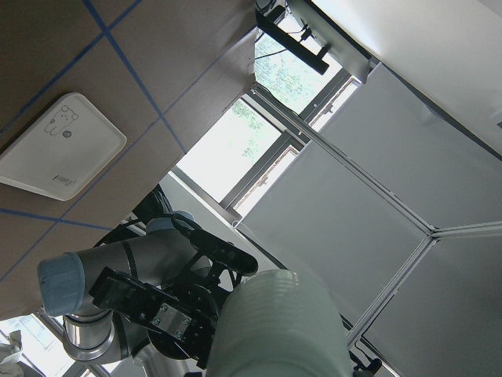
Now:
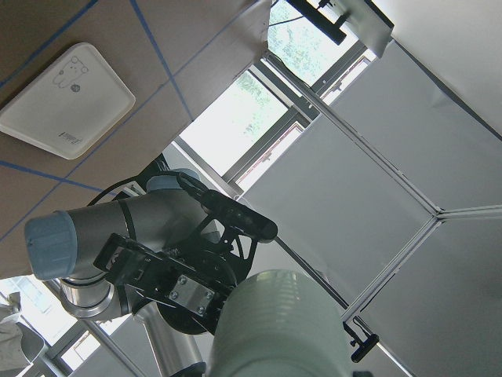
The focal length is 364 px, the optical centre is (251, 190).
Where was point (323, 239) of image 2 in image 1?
[323, 261]
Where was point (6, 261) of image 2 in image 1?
[4, 303]
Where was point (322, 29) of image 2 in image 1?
[305, 61]
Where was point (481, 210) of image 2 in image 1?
[473, 228]
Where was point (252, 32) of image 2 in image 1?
[238, 67]
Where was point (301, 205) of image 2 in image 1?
[300, 227]
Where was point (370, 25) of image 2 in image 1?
[350, 56]
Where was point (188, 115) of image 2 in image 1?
[181, 149]
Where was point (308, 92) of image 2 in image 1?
[297, 119]
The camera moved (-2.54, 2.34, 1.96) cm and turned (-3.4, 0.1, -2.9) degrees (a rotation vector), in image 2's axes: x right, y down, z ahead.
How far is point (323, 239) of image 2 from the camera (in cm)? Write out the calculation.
Match in image 1: (323, 261)
Lens distortion: small
Corrected for the turn = (323, 261) rotated by (3.4, -0.1, 2.9) degrees = (319, 242)
Disparity in x = 319 - 323 = -4 px, too small to triangulate
Estimated depth ≈ 260.5 cm
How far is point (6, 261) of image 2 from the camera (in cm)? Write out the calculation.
Match in image 1: (4, 303)
Lens distortion: small
Corrected for the turn = (4, 303) rotated by (3.4, -0.1, 2.9) degrees = (2, 267)
Disparity in y = 267 - 261 = 6 px, too small to triangulate
Estimated depth ≈ 106.1 cm
